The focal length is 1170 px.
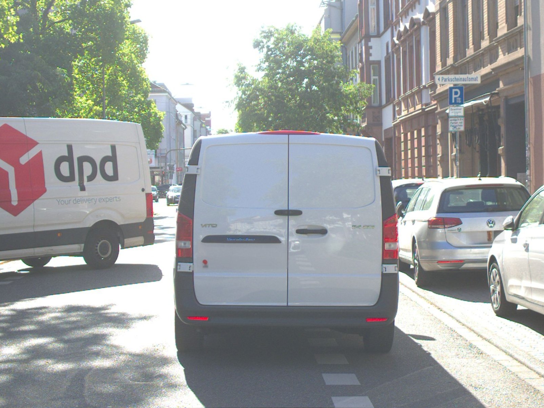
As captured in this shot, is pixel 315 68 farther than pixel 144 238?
Yes

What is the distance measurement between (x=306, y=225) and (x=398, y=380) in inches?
54.5

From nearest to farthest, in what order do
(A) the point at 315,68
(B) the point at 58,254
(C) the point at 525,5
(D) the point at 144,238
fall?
(B) the point at 58,254 → (D) the point at 144,238 → (C) the point at 525,5 → (A) the point at 315,68

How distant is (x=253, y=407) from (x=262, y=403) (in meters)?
0.17

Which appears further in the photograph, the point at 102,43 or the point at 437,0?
the point at 102,43

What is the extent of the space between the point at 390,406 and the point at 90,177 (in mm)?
11878

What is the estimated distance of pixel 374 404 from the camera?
796 centimetres

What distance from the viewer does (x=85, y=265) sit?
21134 millimetres

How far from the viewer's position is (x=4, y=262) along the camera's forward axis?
1814 cm

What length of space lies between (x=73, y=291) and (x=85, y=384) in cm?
765

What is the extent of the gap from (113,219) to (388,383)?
1149 cm

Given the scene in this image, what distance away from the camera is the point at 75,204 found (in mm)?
19064

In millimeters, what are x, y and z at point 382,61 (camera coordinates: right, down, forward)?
(5568, -7136, 58807)

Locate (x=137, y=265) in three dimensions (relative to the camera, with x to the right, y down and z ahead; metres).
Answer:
(-2.36, 1.07, 20.50)

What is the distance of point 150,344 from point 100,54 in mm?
38820

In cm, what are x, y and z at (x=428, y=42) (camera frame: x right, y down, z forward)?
(621, -637, 4613)

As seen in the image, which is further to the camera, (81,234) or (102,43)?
(102,43)

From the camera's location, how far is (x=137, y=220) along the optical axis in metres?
20.2

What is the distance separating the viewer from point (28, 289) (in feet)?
54.8

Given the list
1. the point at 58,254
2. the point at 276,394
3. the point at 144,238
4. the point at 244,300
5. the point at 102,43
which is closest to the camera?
the point at 276,394

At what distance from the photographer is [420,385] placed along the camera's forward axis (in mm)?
8806

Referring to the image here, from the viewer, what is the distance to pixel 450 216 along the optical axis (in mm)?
15417

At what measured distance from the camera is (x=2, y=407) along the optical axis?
7890 millimetres
